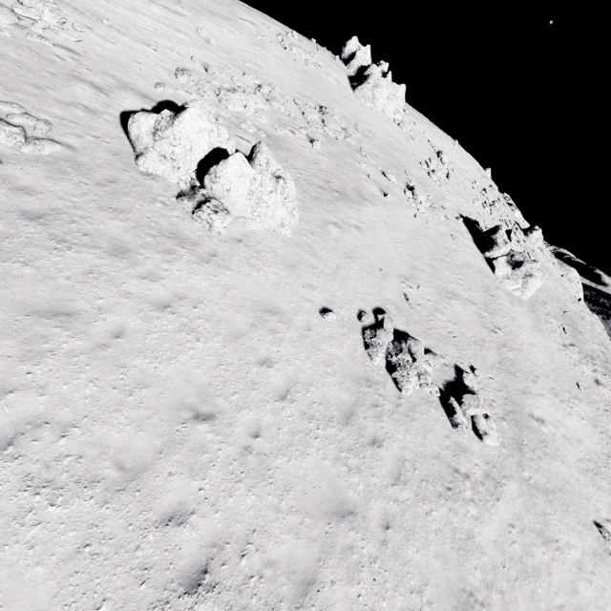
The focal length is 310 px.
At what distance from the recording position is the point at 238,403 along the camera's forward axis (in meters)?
7.92

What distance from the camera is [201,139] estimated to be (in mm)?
11594

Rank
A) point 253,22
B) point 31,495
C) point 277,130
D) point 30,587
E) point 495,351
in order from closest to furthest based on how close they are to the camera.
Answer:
point 30,587 < point 31,495 < point 495,351 < point 277,130 < point 253,22

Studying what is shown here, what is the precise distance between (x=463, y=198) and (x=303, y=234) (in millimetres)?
27306

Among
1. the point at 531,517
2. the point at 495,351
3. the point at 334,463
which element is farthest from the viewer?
the point at 495,351

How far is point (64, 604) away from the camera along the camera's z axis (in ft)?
15.1

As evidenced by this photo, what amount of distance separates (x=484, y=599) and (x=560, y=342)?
23644mm

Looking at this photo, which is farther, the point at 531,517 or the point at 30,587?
the point at 531,517

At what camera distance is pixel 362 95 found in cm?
3069

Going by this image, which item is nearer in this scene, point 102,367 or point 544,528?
point 102,367

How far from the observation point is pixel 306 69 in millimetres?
27750

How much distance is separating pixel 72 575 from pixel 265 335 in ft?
20.9

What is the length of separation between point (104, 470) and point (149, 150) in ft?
34.8

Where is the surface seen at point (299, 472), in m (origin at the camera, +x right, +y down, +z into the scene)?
(-0.16, 4.17, 7.64)

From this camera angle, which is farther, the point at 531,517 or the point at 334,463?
the point at 531,517

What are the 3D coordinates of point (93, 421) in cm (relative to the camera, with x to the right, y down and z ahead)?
(-427, 233, 614)

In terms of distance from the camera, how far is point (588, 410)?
19375 millimetres

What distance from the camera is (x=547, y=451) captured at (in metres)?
14.2

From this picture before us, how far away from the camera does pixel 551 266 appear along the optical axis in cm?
4806

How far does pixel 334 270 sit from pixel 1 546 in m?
12.1

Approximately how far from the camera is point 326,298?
1239 centimetres

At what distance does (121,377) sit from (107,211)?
18.5ft

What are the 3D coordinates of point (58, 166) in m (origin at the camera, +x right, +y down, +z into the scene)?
(-7.78, -4.38, 9.62)
